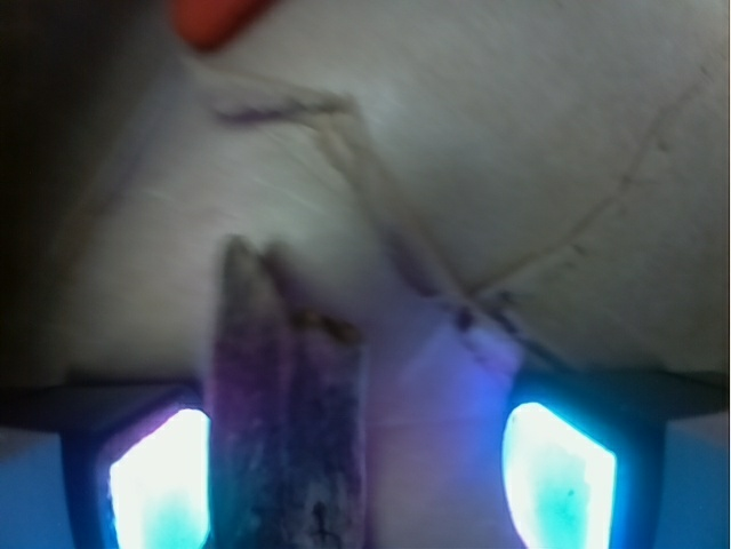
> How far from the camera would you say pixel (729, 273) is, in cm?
About 7.6 cm
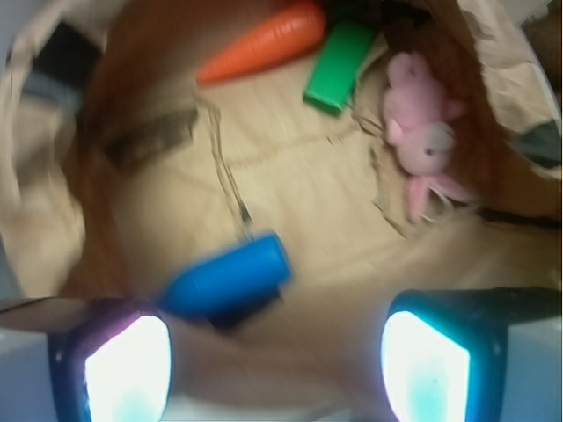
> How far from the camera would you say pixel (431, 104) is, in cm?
About 17.9 cm
